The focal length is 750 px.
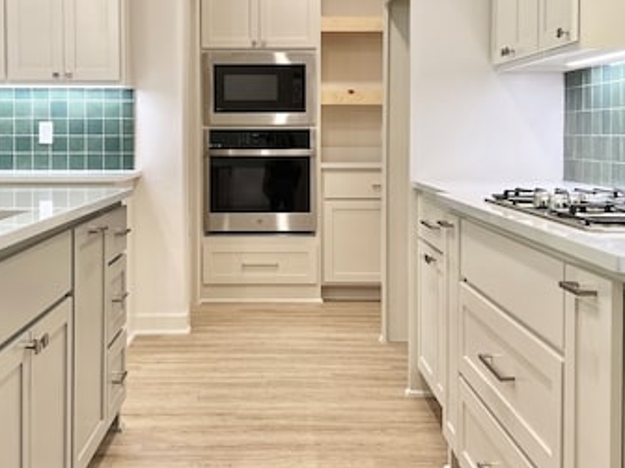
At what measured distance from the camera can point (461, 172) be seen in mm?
3207

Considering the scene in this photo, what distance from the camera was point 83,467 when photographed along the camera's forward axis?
2.27 m

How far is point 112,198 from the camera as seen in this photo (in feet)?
8.11

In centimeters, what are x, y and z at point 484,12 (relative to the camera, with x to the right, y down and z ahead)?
(72, -94, 315)

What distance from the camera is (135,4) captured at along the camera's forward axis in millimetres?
4181

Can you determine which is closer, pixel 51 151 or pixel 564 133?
pixel 564 133

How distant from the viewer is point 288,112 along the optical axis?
198 inches

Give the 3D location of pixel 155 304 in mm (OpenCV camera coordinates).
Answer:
(-910, 404, 4387)

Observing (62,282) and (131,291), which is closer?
(62,282)

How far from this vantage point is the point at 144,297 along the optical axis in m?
4.37

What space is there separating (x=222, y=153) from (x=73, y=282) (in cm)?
297

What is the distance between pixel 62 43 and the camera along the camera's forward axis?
3.92m

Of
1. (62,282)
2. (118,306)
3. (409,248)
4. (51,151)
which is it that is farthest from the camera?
(51,151)

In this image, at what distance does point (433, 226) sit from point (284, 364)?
4.58ft

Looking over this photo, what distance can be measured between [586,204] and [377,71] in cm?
417

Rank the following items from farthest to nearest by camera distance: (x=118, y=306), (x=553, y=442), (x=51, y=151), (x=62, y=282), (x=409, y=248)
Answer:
(x=51, y=151), (x=409, y=248), (x=118, y=306), (x=62, y=282), (x=553, y=442)

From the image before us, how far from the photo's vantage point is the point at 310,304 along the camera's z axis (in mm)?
5176

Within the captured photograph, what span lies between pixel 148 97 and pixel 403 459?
251 cm

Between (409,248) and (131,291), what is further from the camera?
(131,291)

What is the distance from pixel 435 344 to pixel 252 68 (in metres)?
2.71

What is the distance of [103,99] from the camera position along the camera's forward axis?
427 centimetres

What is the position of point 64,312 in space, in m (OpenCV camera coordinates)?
(-0.67, 0.21, 2.04)

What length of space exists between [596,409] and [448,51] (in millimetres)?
2085
